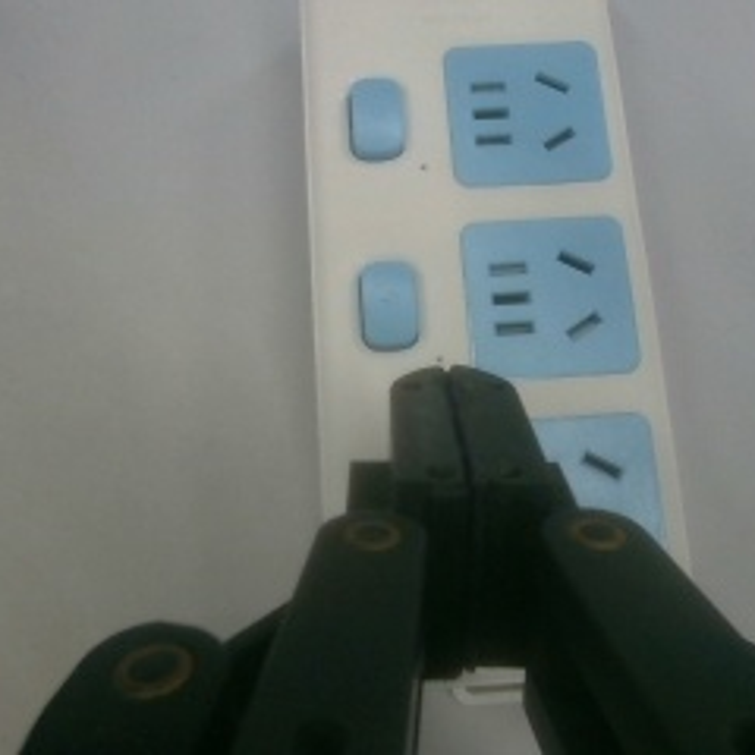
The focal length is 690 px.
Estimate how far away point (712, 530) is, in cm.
15.9
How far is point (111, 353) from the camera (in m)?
0.166
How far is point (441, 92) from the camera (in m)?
0.149
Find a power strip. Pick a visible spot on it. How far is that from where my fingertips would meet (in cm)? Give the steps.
Where the fingertips would meet: at (439, 429), depth ≈ 11.2 cm
Power strip: at (476, 228), depth ≈ 14.3 cm
Ahead = object depth − fingertip depth = 14.3 − 11.2 = 3.1 cm
Right of the fingertips ≈ 1.0 cm
Down from the fingertips ≈ -4.0 cm
Total distance = √(ahead² + right² + down²) = √(3.1² + 1.0² + (-4.0)²) = 5.2 cm
